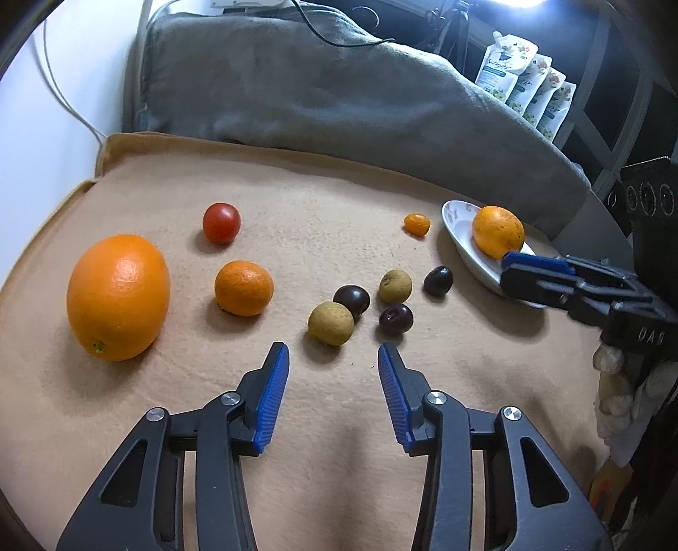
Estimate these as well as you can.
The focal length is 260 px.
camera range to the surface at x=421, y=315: 19.5 cm.
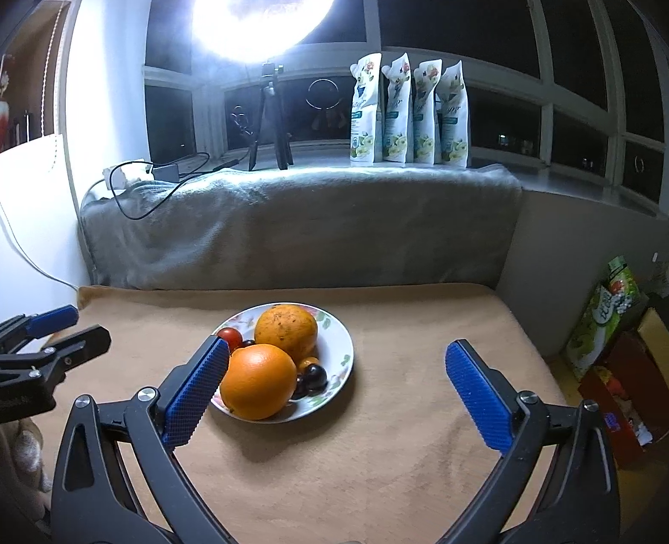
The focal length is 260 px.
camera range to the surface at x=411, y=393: 24.9 cm.
